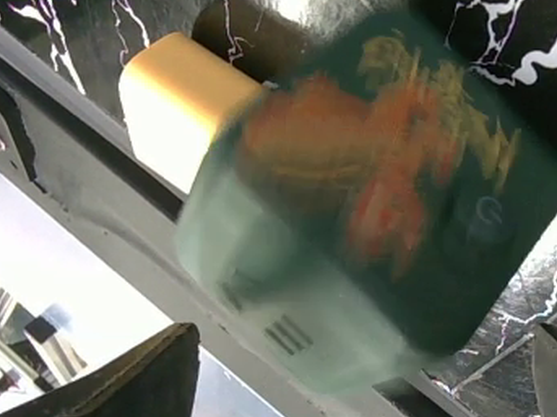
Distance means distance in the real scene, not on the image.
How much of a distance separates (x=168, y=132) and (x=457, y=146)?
0.097m

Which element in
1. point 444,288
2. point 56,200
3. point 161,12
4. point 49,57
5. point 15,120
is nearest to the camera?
point 444,288

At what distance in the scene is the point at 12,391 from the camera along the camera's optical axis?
2386mm

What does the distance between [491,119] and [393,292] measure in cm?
3.8

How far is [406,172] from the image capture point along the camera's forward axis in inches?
4.21

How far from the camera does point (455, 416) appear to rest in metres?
0.238

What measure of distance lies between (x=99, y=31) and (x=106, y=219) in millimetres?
147

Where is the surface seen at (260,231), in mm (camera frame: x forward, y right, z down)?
(107, -3, 4)

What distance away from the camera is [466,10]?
12.3cm

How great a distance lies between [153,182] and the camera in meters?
0.301

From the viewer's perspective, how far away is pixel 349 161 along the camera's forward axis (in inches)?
4.19

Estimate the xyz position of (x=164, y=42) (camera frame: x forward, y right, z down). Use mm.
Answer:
(184, -30, -45)

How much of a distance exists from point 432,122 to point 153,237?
239 mm

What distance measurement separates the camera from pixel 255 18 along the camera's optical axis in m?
0.170

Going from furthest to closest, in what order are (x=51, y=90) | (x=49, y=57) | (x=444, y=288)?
(x=51, y=90)
(x=49, y=57)
(x=444, y=288)

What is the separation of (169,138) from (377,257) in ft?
0.326

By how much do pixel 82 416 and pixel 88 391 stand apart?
1.0 centimetres

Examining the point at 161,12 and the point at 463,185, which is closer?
the point at 463,185

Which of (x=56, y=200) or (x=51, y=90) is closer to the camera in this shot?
(x=51, y=90)

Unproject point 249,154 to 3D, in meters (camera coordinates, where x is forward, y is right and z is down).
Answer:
(0.106, -0.004, -0.009)

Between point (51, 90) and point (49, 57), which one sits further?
point (51, 90)

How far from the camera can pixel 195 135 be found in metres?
0.177

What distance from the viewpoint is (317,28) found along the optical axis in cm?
15.6
